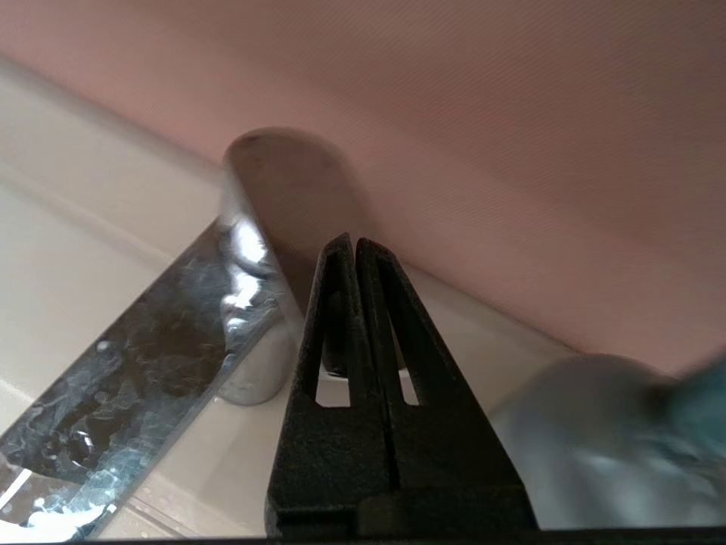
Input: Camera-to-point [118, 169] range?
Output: around 26.5 cm
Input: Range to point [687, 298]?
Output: around 20.4 cm
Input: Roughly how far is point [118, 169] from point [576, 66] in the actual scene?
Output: around 23.3 cm
